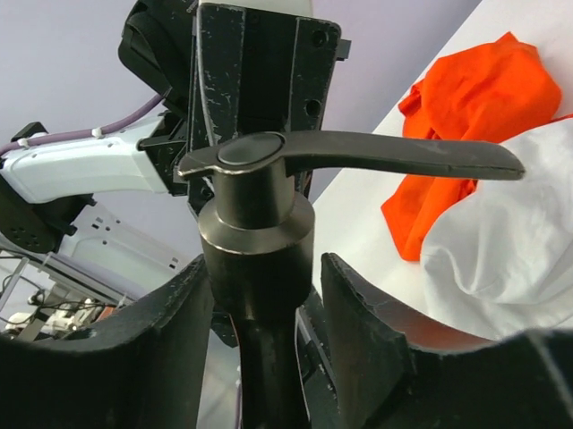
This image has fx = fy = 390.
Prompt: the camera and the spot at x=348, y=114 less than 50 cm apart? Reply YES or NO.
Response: NO

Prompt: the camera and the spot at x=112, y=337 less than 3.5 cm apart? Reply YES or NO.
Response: NO

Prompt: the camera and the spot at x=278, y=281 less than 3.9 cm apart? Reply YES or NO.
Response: NO

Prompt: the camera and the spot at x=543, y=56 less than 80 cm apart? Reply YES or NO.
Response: YES

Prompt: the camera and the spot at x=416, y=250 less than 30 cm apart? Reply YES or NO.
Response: NO

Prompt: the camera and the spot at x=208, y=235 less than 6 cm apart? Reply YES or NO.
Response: NO

